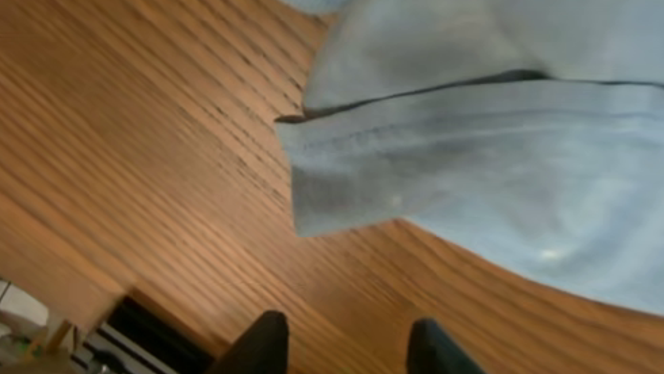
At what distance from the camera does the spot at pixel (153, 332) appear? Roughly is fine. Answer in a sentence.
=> The camera's distance to the spot at pixel (153, 332) comes out to 248 millimeters.
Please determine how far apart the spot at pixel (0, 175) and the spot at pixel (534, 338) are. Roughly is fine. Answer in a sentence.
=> Between the spot at pixel (0, 175) and the spot at pixel (534, 338), the distance is 266 millimeters.
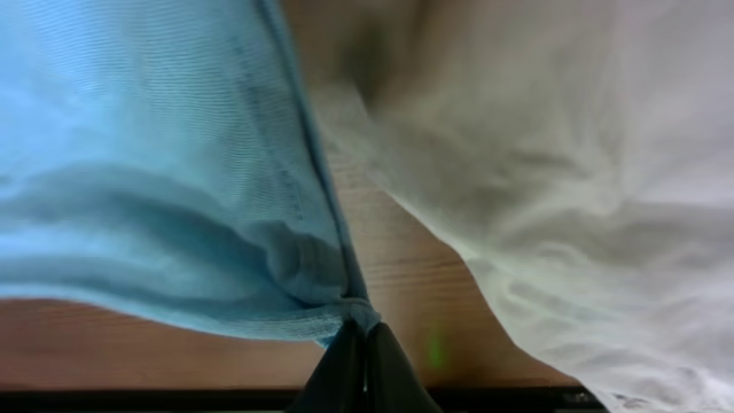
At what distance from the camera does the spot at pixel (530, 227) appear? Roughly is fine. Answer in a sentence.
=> The camera's distance to the spot at pixel (530, 227) comes out to 135 millimeters.
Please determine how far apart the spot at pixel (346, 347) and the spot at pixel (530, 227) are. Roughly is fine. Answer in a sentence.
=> Between the spot at pixel (346, 347) and the spot at pixel (530, 227), the distance is 89 millimeters.
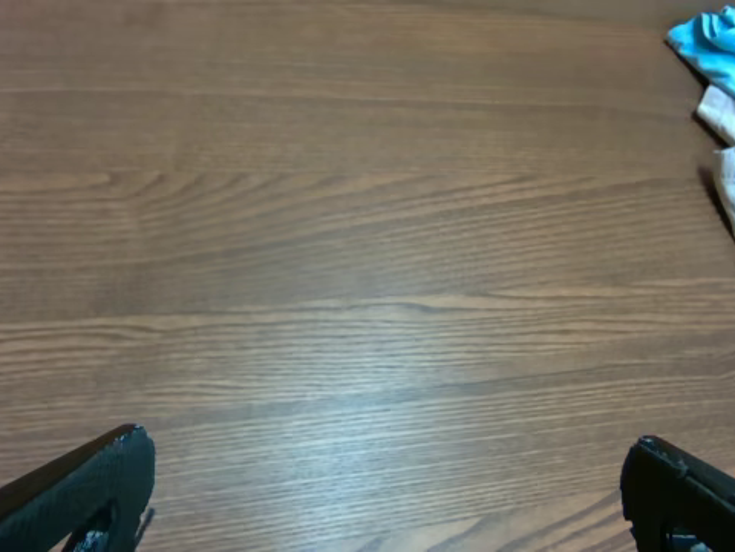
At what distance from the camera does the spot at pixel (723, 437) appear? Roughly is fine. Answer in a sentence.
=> The camera's distance to the spot at pixel (723, 437) comes out to 383 millimeters.
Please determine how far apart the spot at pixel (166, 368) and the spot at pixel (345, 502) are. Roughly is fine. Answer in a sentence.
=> Between the spot at pixel (166, 368) and the spot at pixel (345, 502), the distance is 146 millimeters.
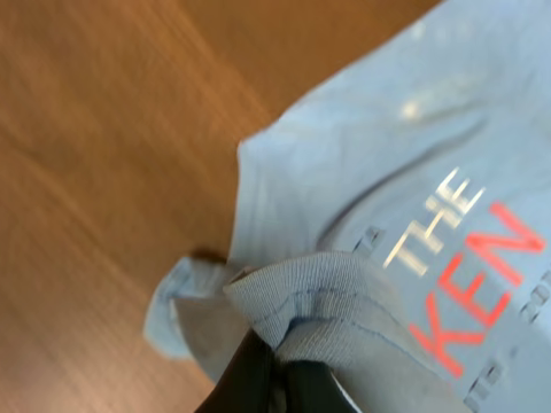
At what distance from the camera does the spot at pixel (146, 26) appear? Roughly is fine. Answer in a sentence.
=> The camera's distance to the spot at pixel (146, 26) comes out to 312 millimeters.
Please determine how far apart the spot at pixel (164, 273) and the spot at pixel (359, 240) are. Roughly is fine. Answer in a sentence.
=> Between the spot at pixel (164, 273) and the spot at pixel (359, 240), the distance is 155 millimeters.
